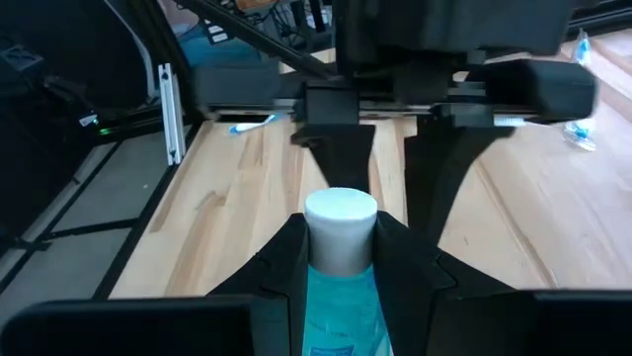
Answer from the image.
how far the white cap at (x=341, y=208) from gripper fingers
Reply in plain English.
The white cap at (x=341, y=208) is located 0.6 inches from the end effector's fingertips.
